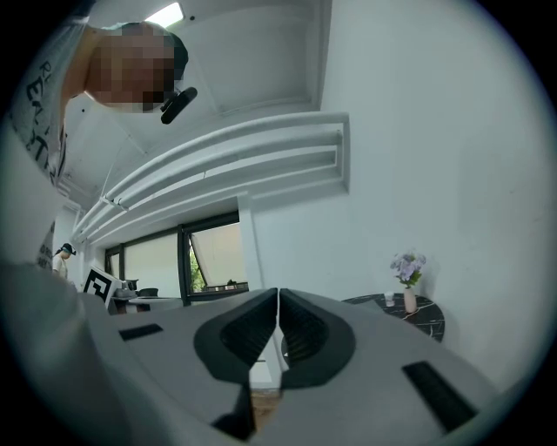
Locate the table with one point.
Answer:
[424,317]

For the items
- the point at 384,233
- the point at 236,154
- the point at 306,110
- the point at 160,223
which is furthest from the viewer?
the point at 306,110

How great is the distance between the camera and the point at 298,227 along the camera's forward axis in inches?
43.41

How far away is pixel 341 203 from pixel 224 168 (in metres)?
1.15

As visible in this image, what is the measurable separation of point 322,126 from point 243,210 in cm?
127.5

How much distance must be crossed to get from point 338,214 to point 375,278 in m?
0.65

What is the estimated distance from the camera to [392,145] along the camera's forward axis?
0.52 meters

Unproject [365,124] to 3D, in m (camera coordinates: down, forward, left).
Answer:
(-0.663, 0.666, -0.575)

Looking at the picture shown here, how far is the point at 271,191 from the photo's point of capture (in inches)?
47.90

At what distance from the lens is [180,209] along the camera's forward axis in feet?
3.90

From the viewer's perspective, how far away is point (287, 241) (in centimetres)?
107.2

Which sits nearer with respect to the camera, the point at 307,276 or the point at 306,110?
the point at 307,276

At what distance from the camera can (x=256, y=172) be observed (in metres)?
1.25

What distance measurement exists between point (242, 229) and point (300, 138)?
2.975ft

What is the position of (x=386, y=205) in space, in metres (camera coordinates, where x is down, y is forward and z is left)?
(-0.111, 0.703, -0.690)

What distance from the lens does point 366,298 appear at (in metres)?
0.78

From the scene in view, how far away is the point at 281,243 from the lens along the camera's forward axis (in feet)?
3.51

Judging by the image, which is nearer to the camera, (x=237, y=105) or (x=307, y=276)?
(x=307, y=276)
